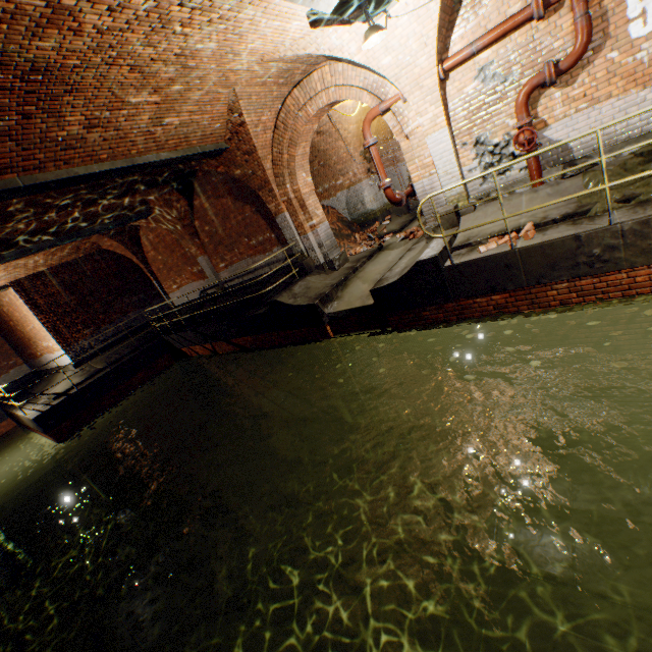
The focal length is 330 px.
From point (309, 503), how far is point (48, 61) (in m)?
10.3

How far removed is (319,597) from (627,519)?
6.16 meters

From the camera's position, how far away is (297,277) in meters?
10.3

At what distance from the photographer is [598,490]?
20.0 ft

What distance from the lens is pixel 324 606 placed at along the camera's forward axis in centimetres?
699

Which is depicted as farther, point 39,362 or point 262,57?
point 39,362

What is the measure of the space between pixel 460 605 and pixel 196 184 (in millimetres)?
13554

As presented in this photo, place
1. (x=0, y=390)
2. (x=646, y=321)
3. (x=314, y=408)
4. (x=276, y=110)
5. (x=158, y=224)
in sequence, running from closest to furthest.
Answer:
(x=646, y=321) → (x=276, y=110) → (x=314, y=408) → (x=158, y=224) → (x=0, y=390)

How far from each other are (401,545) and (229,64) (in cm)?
1020

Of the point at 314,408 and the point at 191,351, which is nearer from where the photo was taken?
the point at 314,408

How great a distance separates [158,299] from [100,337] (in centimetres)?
317

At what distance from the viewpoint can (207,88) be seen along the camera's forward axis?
619cm

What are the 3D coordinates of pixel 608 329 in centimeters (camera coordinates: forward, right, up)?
(531, 461, -6)

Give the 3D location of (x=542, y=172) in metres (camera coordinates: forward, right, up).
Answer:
(6.41, 4.25, 3.01)

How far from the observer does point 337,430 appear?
10609 millimetres

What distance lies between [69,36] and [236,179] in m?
7.05

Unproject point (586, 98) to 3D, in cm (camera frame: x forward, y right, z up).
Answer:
(566, 452, 395)

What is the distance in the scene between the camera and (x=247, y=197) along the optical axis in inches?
421

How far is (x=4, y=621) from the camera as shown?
9.96 meters

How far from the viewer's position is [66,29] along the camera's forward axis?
3.53 m

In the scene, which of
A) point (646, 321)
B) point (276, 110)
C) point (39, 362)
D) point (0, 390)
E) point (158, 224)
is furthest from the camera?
point (0, 390)

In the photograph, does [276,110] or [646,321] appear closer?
[646,321]

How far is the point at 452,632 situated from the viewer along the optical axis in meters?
5.59
